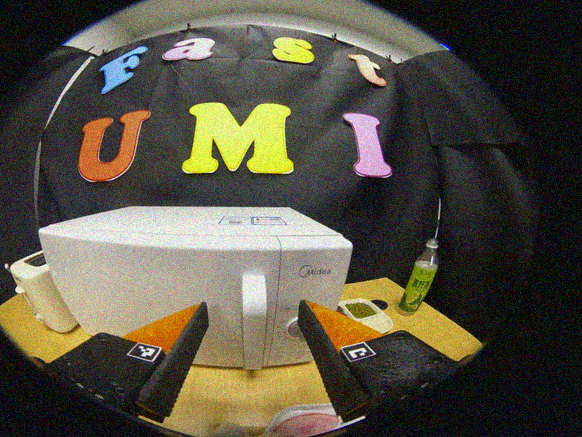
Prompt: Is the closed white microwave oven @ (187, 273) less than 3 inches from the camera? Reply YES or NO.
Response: NO

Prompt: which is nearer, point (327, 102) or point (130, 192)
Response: point (130, 192)

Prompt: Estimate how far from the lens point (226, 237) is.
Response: approximately 6.3 inches

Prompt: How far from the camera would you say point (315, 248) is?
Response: approximately 6.6 inches

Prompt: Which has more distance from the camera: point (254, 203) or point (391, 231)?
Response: point (391, 231)

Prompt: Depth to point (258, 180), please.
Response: approximately 21.7 inches

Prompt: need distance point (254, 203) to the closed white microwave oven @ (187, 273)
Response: approximately 16.6 inches

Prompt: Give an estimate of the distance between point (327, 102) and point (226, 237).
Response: approximately 26.4 inches

